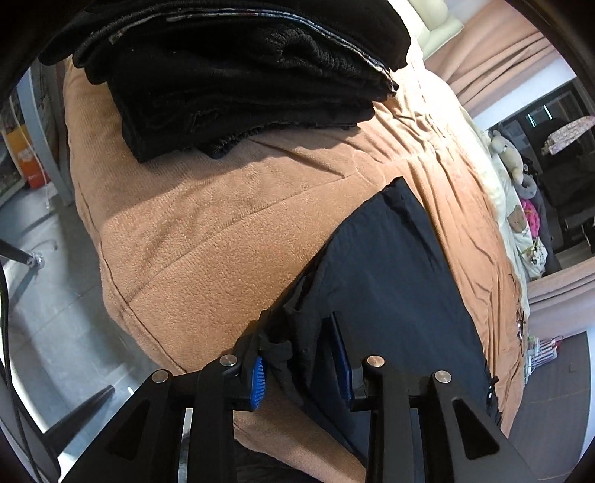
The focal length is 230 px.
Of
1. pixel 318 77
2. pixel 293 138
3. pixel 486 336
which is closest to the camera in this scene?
pixel 318 77

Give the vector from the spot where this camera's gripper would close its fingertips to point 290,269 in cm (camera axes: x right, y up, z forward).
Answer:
(-0.5, 2.6, 2.2)

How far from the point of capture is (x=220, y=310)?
120 millimetres

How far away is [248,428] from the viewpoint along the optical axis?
105 mm

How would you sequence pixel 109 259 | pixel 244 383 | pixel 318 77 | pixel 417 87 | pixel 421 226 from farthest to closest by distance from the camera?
pixel 417 87
pixel 421 226
pixel 318 77
pixel 109 259
pixel 244 383

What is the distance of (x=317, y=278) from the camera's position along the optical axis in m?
0.146

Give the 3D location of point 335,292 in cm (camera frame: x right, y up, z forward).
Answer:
(2.6, -2.5, 15.7)

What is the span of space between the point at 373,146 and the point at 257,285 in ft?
0.853

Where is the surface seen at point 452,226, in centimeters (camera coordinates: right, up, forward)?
(29.1, 5.8, 36.2)

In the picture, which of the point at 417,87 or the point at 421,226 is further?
the point at 417,87

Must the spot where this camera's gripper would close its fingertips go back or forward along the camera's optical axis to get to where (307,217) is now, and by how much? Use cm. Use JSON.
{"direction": "forward", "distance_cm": 4.4}

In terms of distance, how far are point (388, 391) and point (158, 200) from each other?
0.148 m

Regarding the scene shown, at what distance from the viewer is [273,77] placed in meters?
0.098

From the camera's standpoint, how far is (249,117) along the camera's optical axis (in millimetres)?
130

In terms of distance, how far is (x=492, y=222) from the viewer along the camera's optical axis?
0.604 metres

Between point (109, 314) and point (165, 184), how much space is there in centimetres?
8.4

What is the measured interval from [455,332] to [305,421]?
22.6 centimetres

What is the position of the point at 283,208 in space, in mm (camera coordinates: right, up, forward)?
(-11, 35, 165)

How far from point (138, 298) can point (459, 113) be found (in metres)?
1.285

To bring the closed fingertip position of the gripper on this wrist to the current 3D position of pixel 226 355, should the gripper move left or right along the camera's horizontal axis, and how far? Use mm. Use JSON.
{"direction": "left", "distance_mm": 27}

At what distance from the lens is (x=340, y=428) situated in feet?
0.382

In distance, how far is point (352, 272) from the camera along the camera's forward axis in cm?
17.4

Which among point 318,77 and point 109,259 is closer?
point 109,259

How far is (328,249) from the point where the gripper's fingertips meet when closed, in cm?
5.8

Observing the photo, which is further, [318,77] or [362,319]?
[362,319]

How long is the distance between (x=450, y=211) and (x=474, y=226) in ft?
0.479

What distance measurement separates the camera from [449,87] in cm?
80.2
